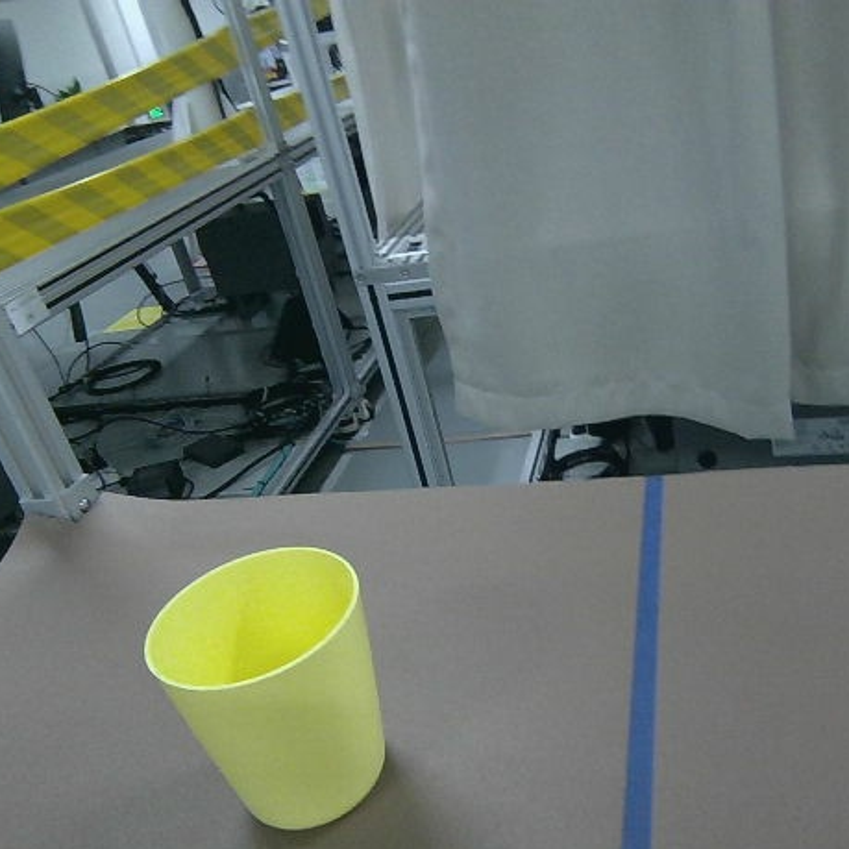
Side to side, the width of the yellow cup at x=272, y=685 is about 69 millimeters.
The length of the yellow cup at x=272, y=685 is about 108 millimeters.
Looking through the camera, the yellow cup at x=272, y=685 is about 282 millimeters away.
